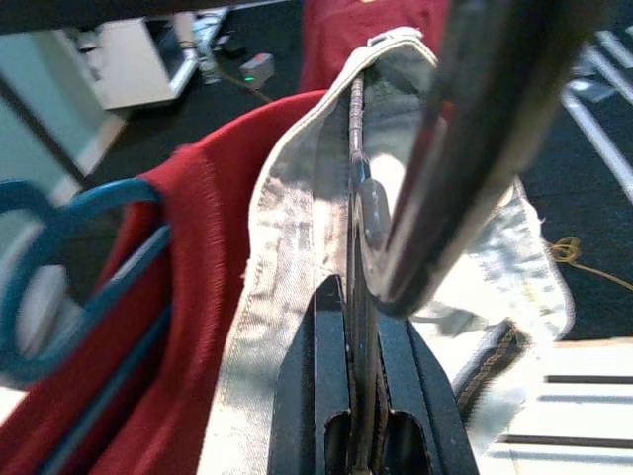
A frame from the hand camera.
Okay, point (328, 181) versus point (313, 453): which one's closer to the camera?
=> point (313, 453)
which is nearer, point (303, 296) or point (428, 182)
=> point (428, 182)
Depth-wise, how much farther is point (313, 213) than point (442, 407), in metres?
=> about 0.063 meters
